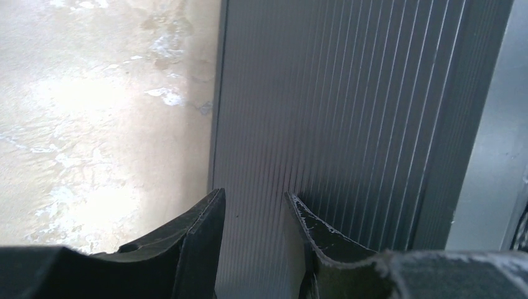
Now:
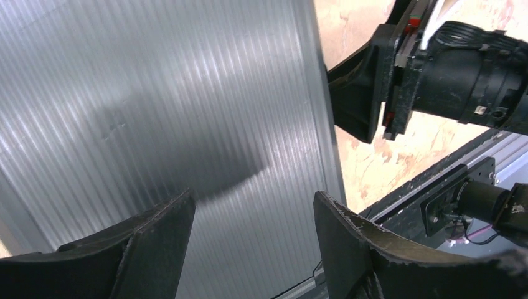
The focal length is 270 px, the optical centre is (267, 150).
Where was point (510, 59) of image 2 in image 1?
out of view
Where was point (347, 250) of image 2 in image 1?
on the gripper
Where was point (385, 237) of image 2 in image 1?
on the gripper
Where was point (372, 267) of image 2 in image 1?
on the gripper
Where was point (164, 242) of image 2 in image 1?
on the gripper
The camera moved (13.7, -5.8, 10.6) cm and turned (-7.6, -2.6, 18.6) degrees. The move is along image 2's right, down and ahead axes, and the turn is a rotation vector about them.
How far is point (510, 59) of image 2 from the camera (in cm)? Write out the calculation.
Match in image 1: out of view, so can't triangulate
Depth ≈ 16.7 cm
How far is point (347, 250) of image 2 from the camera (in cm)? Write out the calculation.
Match in image 1: it moves with the camera, so can't triangulate
Depth ≈ 8.8 cm
